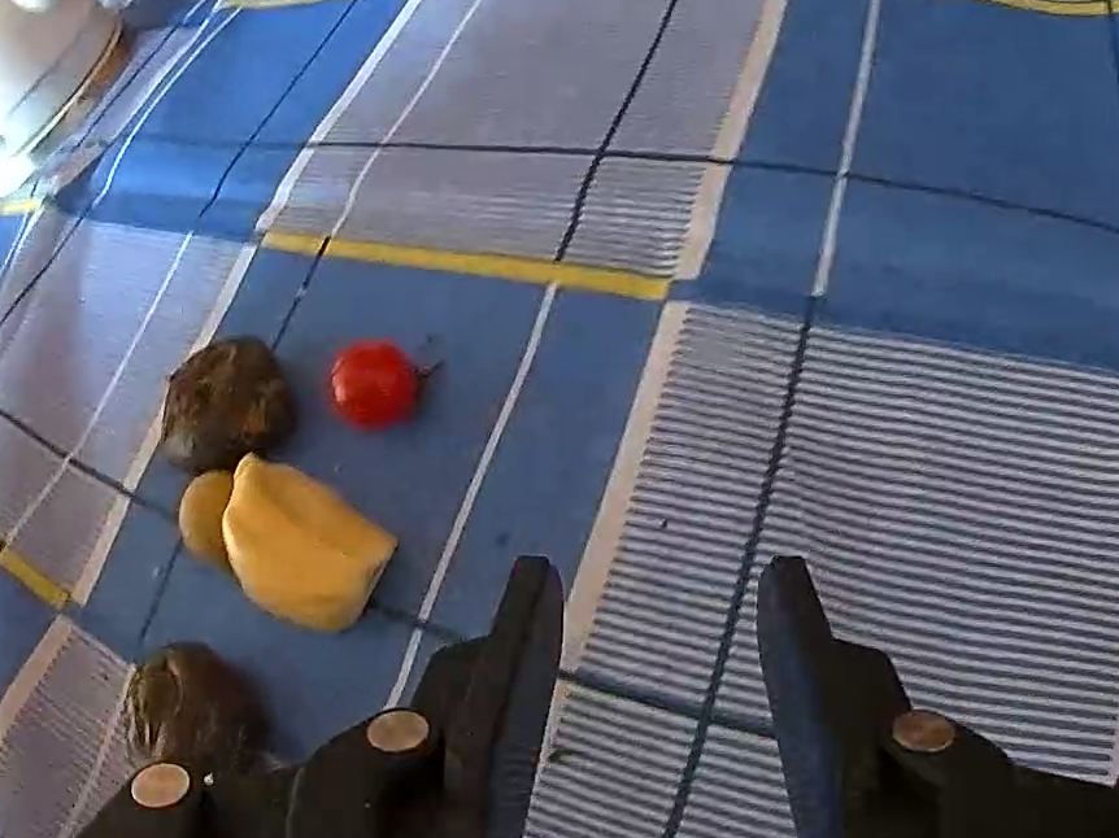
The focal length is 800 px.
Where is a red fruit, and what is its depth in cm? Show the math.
Location: (375, 388)
Edges: (375, 340), (375, 427)
Span in the image = 427 - 340 = 87 px
Physical span ~ 2.5 cm
Depth = focal length * physical span / span in the image = 800 * 2.5 / 87 = 23.0 cm
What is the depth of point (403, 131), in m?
0.291
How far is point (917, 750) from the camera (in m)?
0.073
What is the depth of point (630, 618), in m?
0.184
